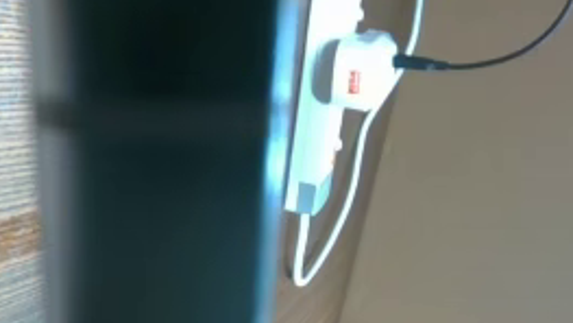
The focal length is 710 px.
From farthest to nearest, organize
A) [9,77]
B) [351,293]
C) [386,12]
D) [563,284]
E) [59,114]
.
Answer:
[351,293] > [563,284] > [386,12] > [9,77] > [59,114]

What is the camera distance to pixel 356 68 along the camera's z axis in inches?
19.58

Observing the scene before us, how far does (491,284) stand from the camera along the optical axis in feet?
3.061

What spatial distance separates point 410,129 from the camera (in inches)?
38.02

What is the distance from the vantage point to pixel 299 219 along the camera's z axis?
0.615 metres

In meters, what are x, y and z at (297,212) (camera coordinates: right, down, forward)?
(0.007, 0.041, 0.572)

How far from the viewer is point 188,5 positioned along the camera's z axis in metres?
0.047

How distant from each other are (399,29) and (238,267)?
81.5 cm

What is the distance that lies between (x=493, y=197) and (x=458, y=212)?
0.046 metres

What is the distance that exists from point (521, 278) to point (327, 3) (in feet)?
1.836

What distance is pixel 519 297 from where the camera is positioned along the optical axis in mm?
925

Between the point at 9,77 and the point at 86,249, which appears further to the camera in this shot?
the point at 9,77

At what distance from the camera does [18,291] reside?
24.7cm

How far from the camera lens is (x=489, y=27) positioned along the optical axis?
923 mm

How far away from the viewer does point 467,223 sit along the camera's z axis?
94.0cm

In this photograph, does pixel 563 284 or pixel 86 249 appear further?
pixel 563 284

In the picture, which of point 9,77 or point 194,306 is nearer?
point 194,306

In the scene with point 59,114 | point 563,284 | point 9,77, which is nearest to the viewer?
point 59,114

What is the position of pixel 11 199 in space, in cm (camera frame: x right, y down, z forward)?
(-9.4, 1.3, 23.0)

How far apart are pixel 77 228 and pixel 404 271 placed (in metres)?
0.944

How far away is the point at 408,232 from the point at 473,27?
0.892 feet

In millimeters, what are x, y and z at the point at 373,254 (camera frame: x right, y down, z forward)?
(113, 126, 982)
